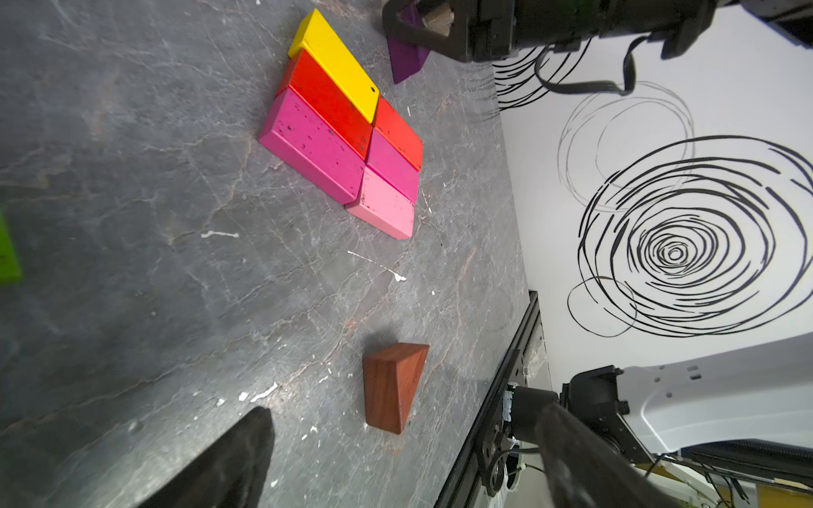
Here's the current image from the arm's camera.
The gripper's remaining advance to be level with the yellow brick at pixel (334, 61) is 6 inches.
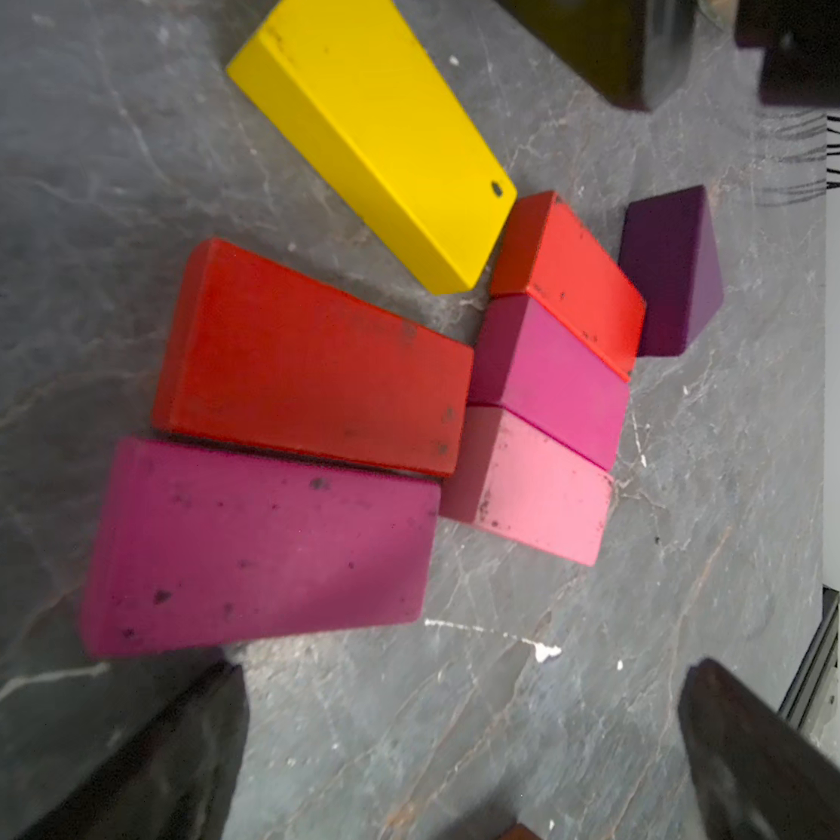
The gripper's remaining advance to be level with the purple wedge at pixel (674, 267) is 4 inches.
